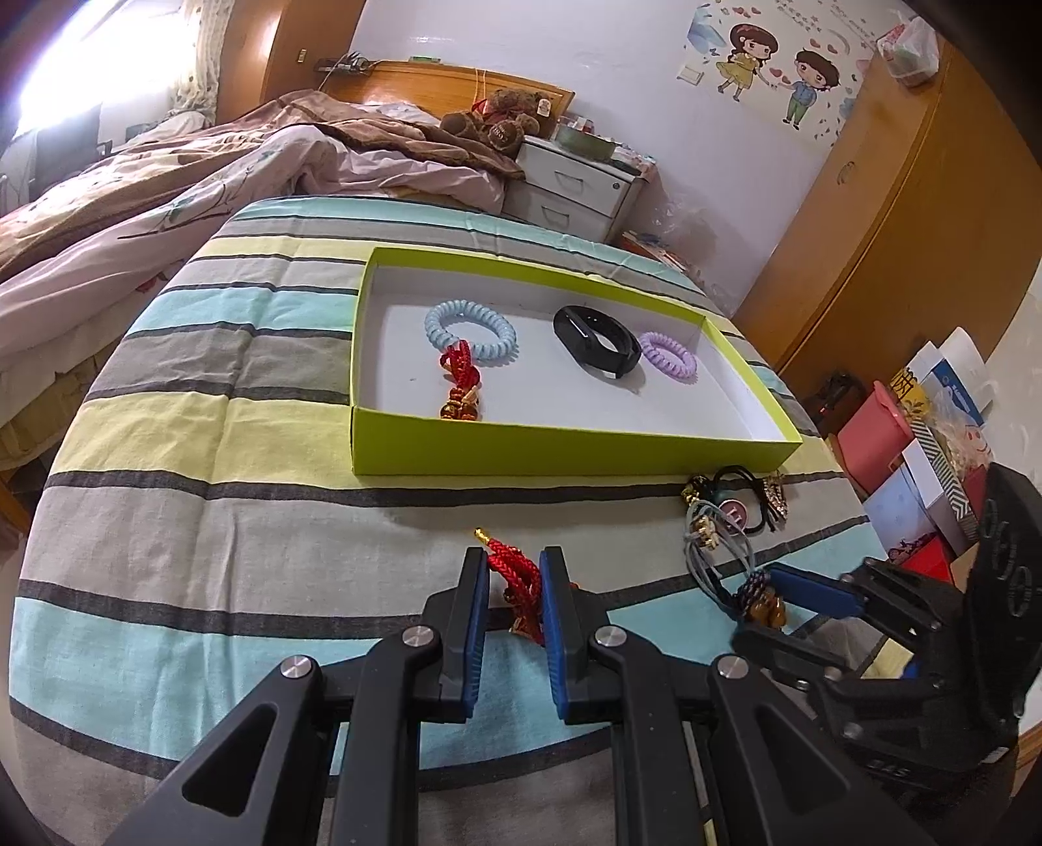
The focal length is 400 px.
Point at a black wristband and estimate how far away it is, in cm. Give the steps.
Position in the image: (577, 324)
Edge pixels: (553, 322), (639, 358)
Span in pixels = √((639 - 553)² + (358 - 322)²) = 93 px
Actual span ≈ 6.1 cm
Distance from the camera = focal length × actual span / span in pixels = 400 × 6.1 / 93 = 26.2 cm
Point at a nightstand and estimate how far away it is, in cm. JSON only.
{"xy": [573, 195], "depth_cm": 111.4}
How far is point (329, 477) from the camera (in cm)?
14.4
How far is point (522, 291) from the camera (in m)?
0.263
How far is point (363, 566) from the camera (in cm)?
12.6
